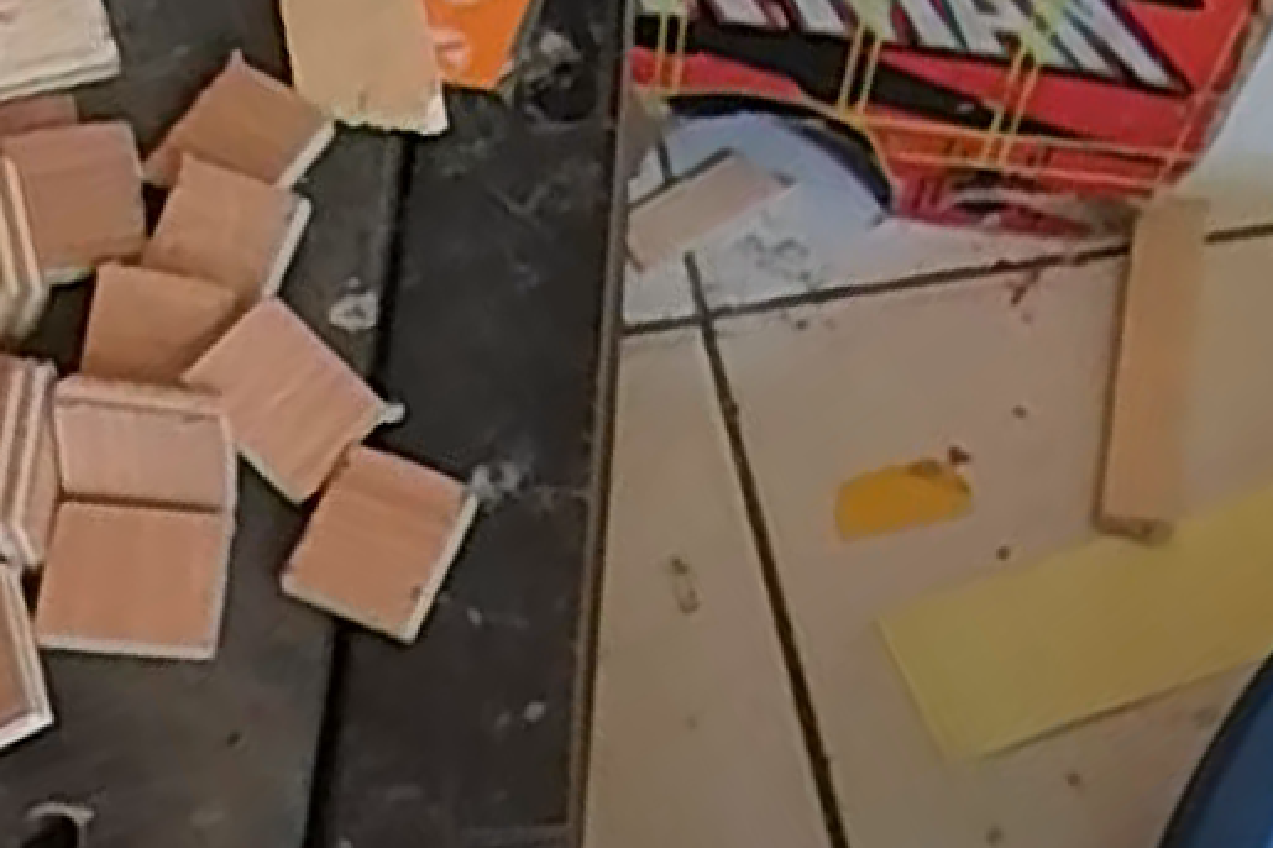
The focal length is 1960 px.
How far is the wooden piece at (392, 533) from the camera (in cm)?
27.4
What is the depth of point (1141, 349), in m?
0.519
